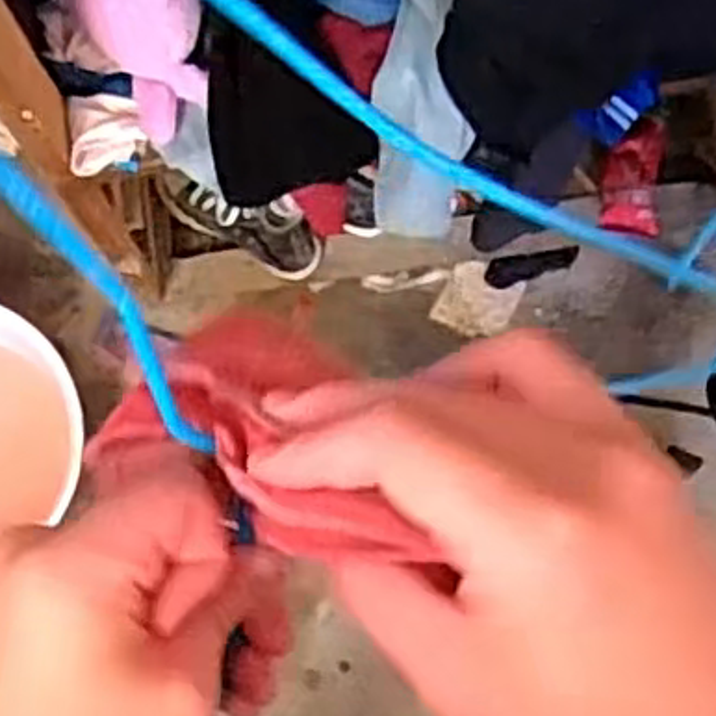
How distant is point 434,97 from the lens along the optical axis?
0.947 metres

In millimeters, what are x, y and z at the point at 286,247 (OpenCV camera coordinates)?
(-92, -132, 1431)

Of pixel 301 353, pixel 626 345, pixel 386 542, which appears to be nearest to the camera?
pixel 386 542

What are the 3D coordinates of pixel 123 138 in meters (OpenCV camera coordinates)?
(-0.204, -0.186, 0.992)

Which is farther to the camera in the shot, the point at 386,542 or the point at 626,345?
the point at 626,345

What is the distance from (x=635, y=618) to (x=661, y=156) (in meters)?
1.257

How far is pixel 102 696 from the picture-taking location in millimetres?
290

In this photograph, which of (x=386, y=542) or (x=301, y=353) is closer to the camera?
(x=386, y=542)

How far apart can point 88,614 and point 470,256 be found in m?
1.193

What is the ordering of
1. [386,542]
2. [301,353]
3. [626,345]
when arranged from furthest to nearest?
1. [626,345]
2. [301,353]
3. [386,542]

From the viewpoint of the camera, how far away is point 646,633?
0.869 ft

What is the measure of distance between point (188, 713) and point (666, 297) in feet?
3.957

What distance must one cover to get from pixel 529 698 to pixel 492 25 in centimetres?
70.7

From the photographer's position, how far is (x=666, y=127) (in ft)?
4.752

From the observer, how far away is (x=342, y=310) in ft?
4.899

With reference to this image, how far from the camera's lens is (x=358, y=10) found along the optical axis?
953 millimetres

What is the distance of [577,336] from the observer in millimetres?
1481

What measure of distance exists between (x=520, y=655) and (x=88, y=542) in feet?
0.388

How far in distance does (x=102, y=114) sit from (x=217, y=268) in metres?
0.448

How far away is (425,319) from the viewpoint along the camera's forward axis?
1.501 m

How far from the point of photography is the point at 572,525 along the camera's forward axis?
0.845ft

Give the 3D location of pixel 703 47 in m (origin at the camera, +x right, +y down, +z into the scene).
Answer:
(0.244, -0.217, 0.881)
